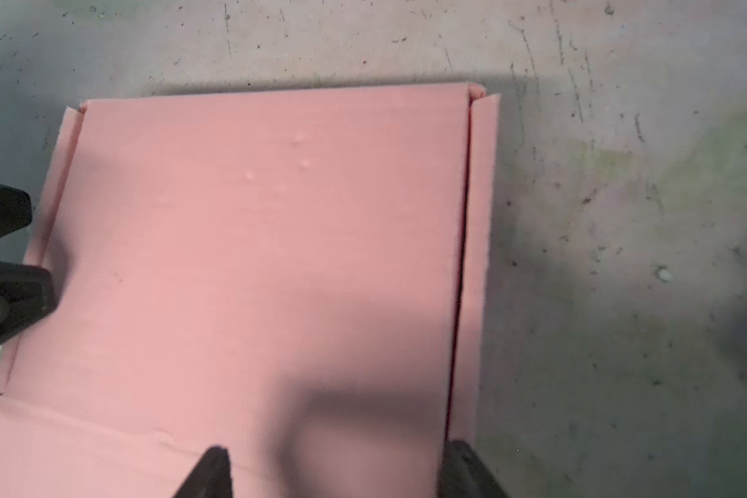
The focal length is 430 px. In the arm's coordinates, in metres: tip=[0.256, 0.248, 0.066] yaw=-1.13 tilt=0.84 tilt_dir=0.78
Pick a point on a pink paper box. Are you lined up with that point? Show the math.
Pink paper box: at (261, 242)
Spot straight below the gripper: (339, 458)
Offset right in the picture ≈ -0.022 m
Offset up in the picture ≈ 0.051 m
Picture right, in the arm's axes = (cos(yaw), sin(yaw)) = (cos(-1.13), sin(-1.13)) = (0.427, -0.904)
Picture up, in the arm's axes = (-sin(yaw), cos(yaw)) = (0.904, 0.427)
Move = offset right × picture right + offset up × picture up = -0.022 × (0.427, -0.904) + 0.051 × (0.904, 0.427) = (0.037, 0.042) m
New position = tip + move = (0.256, 0.248) + (0.037, 0.042) = (0.293, 0.290) m
Distance to move = √(0.037² + 0.042²) = 0.056 m
Lined up (within 0.02 m)? 0.056 ≥ 0.02, so no
